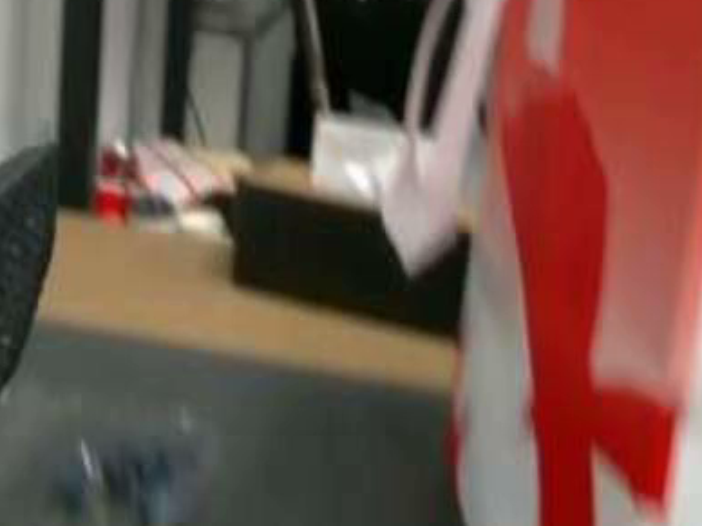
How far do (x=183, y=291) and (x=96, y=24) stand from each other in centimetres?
36.2

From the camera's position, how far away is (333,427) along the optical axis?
59.8cm

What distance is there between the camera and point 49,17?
1083 mm

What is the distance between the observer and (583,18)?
0.984 feet

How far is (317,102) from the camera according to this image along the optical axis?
273.5 cm

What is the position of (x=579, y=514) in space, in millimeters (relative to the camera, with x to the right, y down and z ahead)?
(78, 64, 309)

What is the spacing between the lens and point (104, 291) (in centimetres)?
72.7

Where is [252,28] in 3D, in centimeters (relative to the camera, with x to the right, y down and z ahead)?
(-22.4, -39.3, 192.1)

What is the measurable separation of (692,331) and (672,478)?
3.5 centimetres

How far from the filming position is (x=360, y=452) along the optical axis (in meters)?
0.58

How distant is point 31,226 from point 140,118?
1335 millimetres

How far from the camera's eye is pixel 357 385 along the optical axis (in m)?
0.65

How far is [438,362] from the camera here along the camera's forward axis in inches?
27.65

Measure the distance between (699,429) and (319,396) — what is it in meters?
0.39

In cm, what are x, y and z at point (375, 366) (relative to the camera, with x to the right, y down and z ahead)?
(1.7, 5.8, 68.1)

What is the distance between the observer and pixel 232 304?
0.74m

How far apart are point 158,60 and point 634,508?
128.2cm

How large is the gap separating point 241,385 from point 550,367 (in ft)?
1.10
